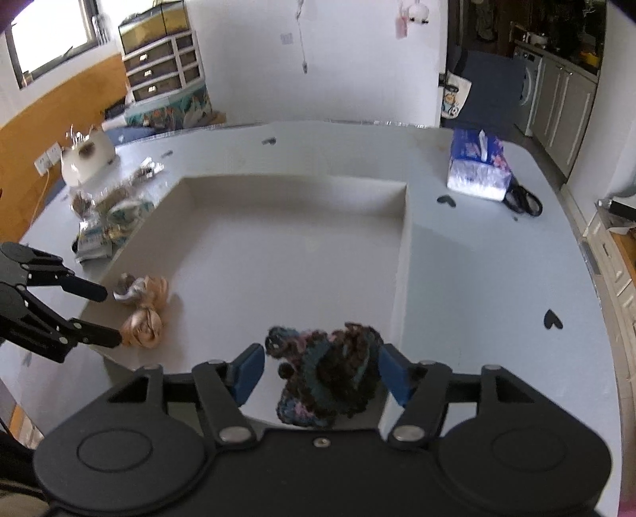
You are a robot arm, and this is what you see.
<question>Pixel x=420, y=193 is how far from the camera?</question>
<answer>Approx. 388 millimetres.</answer>
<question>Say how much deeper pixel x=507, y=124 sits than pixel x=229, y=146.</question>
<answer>Approx. 581 millimetres.</answer>
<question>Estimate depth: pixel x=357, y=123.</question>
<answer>Approx. 554 millimetres.</answer>
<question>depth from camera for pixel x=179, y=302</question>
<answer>Approx. 305 millimetres.</answer>
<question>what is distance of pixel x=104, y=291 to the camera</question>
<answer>Approx. 257 millimetres.</answer>
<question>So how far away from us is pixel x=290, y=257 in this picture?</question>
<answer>Approx. 330 millimetres.</answer>
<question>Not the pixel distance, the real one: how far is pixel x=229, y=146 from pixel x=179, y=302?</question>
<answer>Approx. 379 millimetres.</answer>
